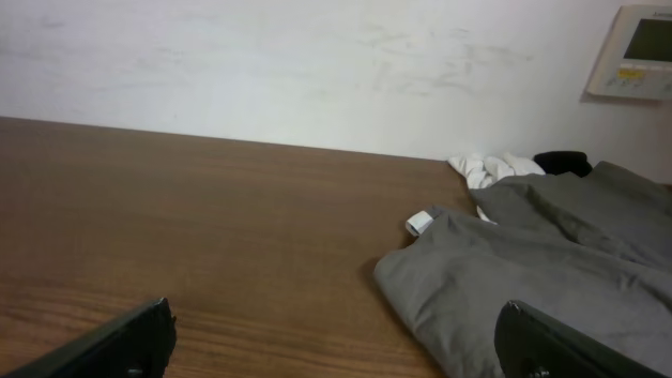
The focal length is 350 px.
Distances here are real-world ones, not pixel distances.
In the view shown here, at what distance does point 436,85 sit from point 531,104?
0.163 metres

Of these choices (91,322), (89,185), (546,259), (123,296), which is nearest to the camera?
(91,322)

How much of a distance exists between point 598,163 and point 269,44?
0.575m

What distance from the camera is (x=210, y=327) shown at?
0.285m

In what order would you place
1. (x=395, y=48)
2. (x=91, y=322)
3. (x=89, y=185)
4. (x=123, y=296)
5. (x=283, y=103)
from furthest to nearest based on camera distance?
(x=283, y=103)
(x=395, y=48)
(x=89, y=185)
(x=123, y=296)
(x=91, y=322)

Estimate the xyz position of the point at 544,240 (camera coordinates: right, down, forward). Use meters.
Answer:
(0.213, 0.053, 0.354)

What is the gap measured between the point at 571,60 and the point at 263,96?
1.654 ft

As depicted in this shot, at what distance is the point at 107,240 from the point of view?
37.3 centimetres

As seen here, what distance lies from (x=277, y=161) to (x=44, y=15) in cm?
45.9

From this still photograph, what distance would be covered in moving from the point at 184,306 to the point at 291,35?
0.438 meters

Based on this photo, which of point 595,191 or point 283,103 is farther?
point 283,103

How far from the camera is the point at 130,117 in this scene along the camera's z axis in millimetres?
647

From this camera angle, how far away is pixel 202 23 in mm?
560

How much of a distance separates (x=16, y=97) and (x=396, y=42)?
0.707 meters

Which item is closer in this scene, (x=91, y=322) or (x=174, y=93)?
(x=91, y=322)

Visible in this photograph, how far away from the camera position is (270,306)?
1.011ft

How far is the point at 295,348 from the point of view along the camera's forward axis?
0.274 m

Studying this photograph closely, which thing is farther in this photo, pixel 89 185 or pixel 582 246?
pixel 89 185

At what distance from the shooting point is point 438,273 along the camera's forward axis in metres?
0.303

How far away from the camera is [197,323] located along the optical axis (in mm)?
287

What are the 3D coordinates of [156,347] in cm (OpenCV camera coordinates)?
(-4.5, 4.0, 8.6)

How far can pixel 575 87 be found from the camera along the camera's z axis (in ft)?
1.837

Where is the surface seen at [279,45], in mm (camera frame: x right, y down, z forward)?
(-92, -235, 567)
